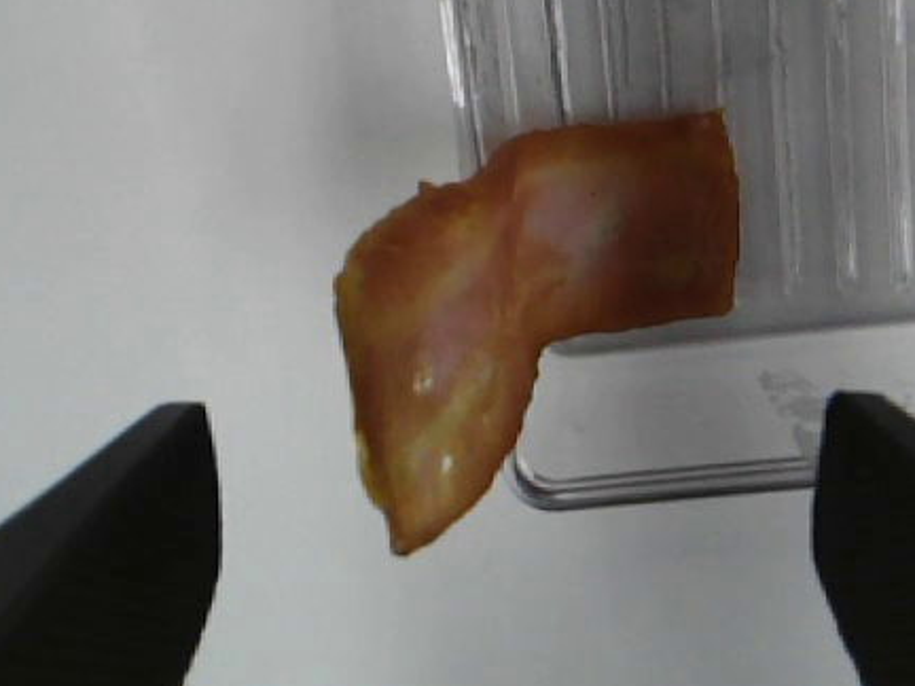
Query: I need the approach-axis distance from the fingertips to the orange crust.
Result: About 91 mm
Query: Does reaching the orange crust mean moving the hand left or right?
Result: Right
